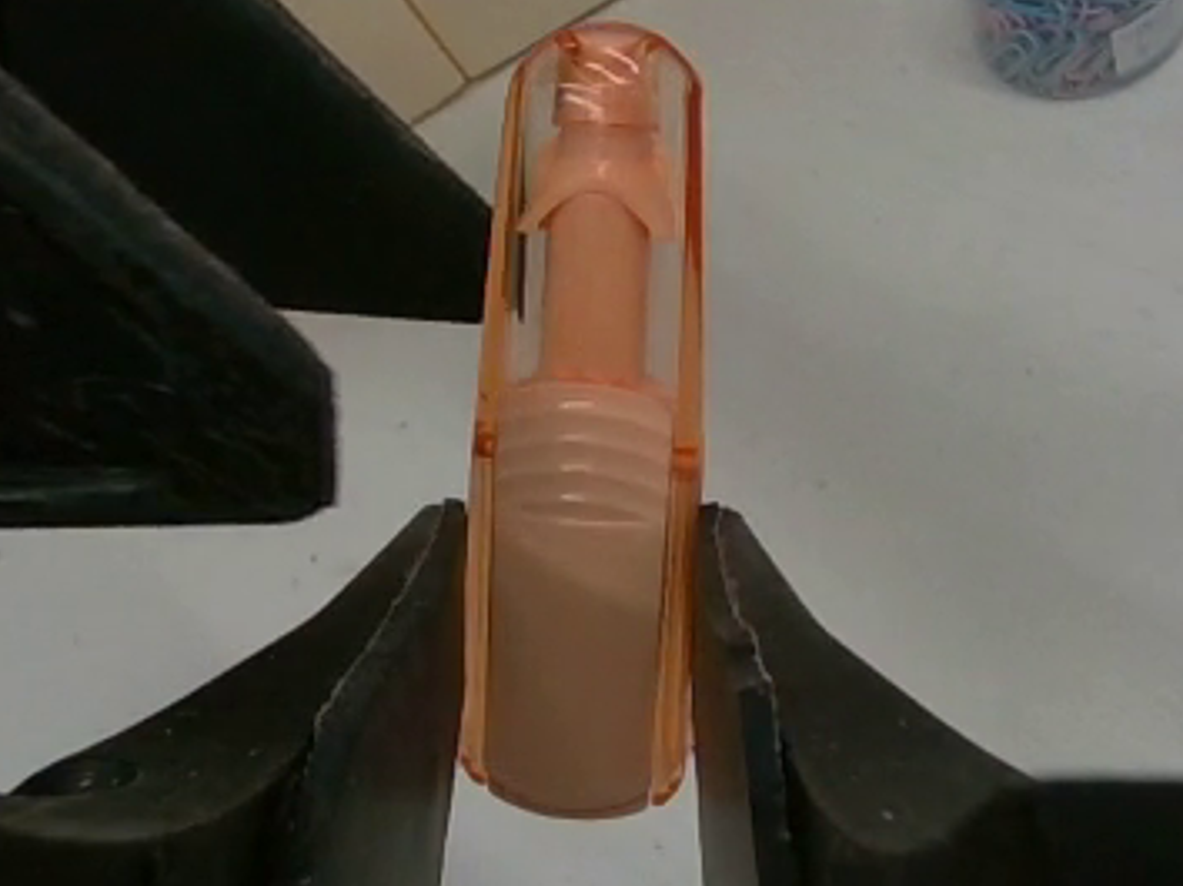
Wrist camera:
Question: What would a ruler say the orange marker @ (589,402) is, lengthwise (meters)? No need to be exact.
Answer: about 0.08 meters

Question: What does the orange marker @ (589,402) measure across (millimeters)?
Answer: about 24 millimeters

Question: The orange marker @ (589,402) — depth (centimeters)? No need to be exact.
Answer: about 14 centimeters

